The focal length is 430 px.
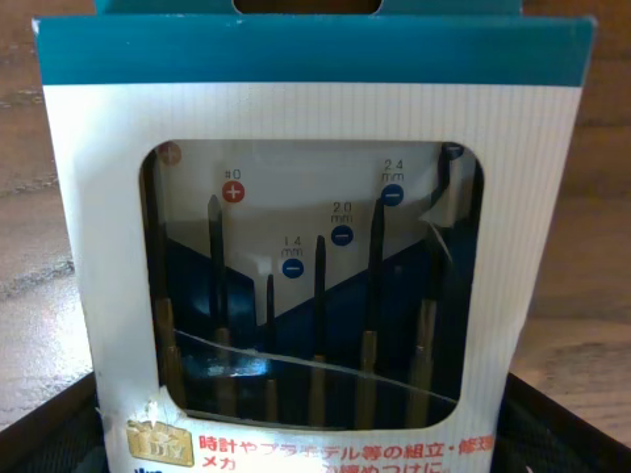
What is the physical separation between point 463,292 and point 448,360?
0.041ft

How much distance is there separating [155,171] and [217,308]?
0.03 metres

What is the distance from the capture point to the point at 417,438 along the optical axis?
0.241 ft

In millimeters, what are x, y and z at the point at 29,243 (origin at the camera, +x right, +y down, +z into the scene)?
(-59, 1, 84)

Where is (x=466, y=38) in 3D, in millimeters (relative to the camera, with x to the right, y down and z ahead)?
(19, -26, 56)

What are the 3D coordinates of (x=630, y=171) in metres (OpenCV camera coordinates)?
(0.062, -0.013, 0.087)

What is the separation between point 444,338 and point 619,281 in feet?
0.16

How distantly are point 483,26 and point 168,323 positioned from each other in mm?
64

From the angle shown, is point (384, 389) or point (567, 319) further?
point (567, 319)

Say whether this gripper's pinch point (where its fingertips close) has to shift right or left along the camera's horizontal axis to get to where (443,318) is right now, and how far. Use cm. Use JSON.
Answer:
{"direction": "right", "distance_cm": 2.8}

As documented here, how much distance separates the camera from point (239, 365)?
0.07 metres

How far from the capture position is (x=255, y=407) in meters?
0.07

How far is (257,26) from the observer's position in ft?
0.18

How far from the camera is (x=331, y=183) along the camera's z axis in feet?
0.25

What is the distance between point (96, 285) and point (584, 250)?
94 millimetres

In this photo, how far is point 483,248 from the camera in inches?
2.61

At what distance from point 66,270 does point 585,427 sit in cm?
9.7

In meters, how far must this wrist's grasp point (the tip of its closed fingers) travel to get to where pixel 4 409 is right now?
0.07

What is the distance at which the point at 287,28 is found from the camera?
55mm

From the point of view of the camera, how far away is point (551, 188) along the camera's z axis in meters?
0.06

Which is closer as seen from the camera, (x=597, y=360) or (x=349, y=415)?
(x=349, y=415)

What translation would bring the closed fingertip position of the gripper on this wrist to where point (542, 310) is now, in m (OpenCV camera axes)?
(0.055, -0.018, 0.001)

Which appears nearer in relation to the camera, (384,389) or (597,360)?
(384,389)

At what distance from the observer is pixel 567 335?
98 millimetres
